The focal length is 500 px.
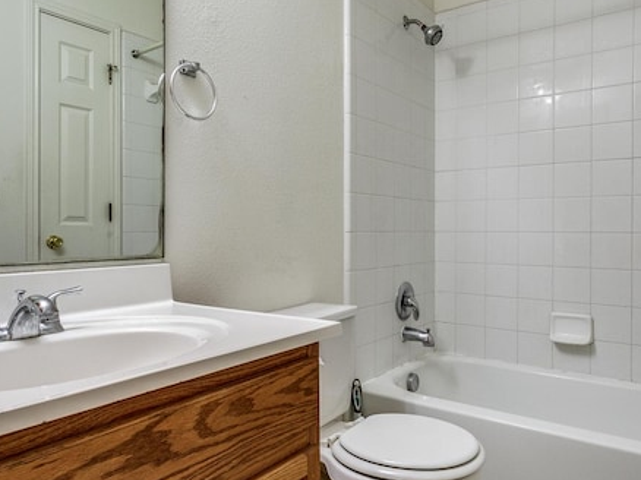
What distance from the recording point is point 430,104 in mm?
2466

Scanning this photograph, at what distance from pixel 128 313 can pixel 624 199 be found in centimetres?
195

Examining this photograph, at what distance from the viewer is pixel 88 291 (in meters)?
1.06

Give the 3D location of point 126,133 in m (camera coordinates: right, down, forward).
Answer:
(-0.46, -0.25, 1.20)

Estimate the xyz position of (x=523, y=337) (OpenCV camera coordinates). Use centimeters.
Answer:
(94, 45, 226)

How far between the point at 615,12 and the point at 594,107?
40 centimetres

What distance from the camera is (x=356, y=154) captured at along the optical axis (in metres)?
1.92

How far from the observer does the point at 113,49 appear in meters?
1.16

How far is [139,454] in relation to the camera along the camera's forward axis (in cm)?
61

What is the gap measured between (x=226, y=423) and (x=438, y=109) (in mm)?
2145

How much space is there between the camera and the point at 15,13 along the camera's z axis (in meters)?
1.00

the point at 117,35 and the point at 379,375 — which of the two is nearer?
the point at 117,35

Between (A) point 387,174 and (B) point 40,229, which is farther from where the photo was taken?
(A) point 387,174

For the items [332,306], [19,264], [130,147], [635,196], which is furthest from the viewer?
[635,196]

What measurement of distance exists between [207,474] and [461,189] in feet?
6.66

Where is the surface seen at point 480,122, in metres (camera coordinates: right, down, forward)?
(0.78, -0.58, 2.37)

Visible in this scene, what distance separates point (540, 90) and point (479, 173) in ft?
1.52

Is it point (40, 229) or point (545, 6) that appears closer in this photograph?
point (40, 229)

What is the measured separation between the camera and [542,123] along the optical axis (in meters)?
2.20

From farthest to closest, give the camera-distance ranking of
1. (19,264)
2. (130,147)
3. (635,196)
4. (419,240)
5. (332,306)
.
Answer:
(419,240) > (635,196) > (332,306) > (130,147) > (19,264)

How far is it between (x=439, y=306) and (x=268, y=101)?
57.6 inches

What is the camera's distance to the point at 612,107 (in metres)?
2.03

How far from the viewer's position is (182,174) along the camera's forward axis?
1303 mm
